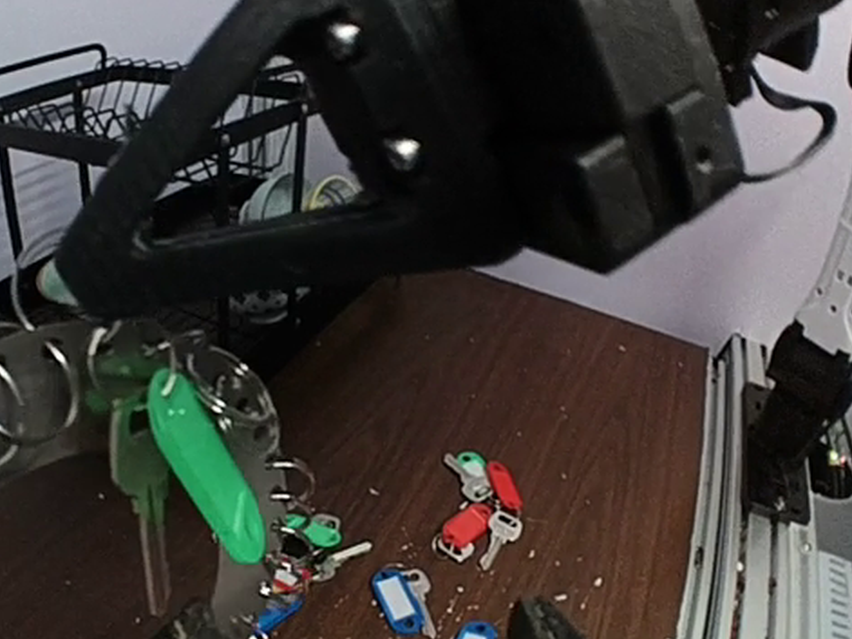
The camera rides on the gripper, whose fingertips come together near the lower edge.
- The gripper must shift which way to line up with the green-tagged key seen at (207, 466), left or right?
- Left.
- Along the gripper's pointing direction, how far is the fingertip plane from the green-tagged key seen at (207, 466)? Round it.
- 0.03 metres.
